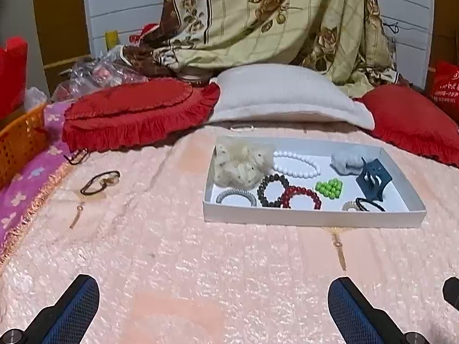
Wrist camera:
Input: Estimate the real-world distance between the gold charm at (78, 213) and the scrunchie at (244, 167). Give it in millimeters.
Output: 271
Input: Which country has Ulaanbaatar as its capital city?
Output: Mongolia
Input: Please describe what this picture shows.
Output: The picture shows a bed on which a shallow open box of bracelets and hair accessories rests in front of a row of cushions, with dark gripper parts visible at the lower edge.
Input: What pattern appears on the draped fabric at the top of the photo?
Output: The draped fabric has a floral pattern.
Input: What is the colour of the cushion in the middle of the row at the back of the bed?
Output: The middle cushion is white.
